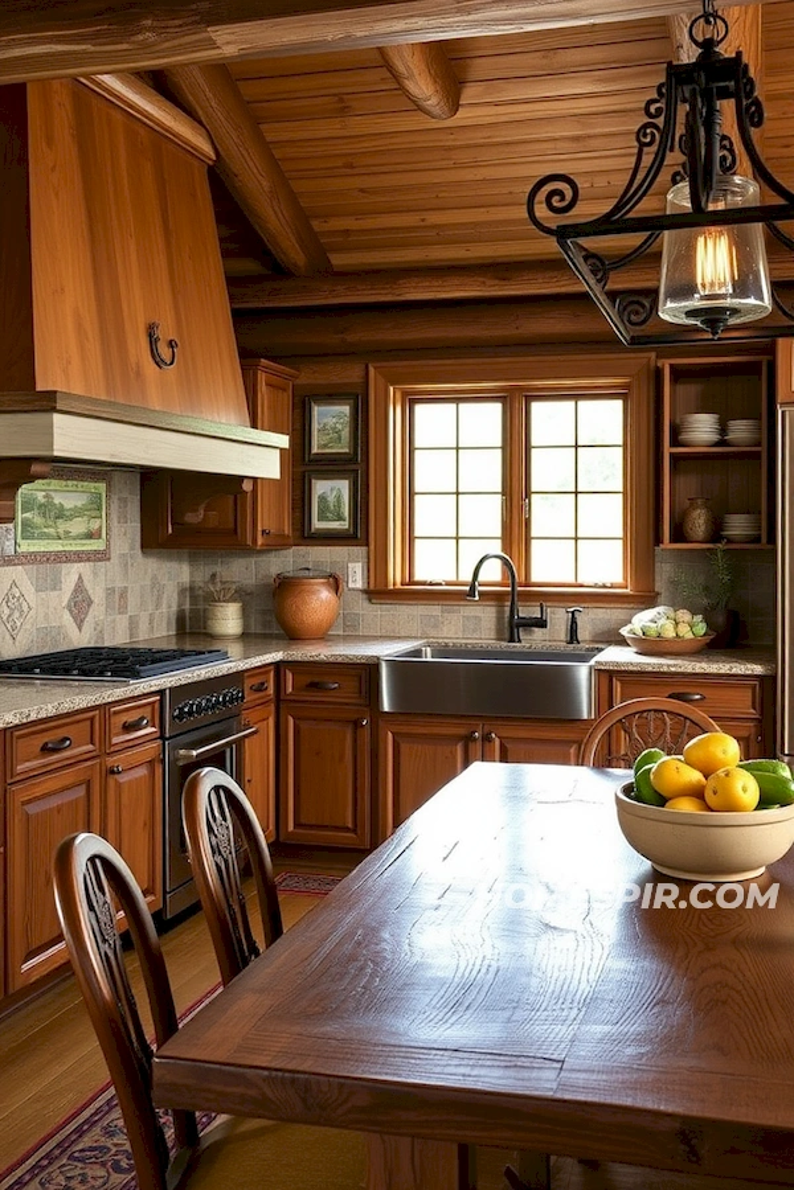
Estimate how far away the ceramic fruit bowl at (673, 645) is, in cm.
506.6
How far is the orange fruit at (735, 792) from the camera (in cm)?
208.0
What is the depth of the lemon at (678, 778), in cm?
213.5
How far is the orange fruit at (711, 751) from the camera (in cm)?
216.0
